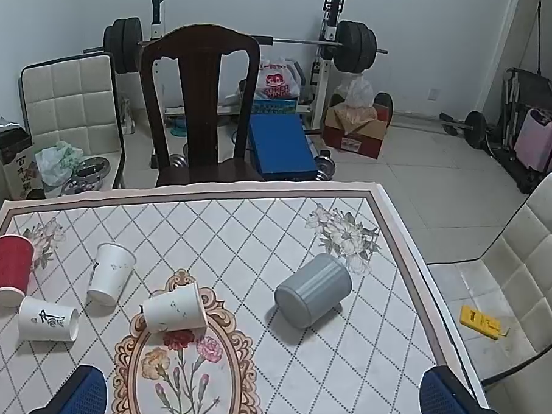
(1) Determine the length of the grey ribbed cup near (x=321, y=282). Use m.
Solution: 0.120 m.
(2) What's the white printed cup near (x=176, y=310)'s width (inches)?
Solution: 2.2 in.
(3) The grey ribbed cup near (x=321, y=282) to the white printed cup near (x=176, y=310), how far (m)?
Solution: 0.217 m.
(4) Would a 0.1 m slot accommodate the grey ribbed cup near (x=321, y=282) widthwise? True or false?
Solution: True.
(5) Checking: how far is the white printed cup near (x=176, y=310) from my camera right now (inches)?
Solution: 20.7 in.
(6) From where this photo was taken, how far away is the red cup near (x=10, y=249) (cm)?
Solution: 55.3 cm.
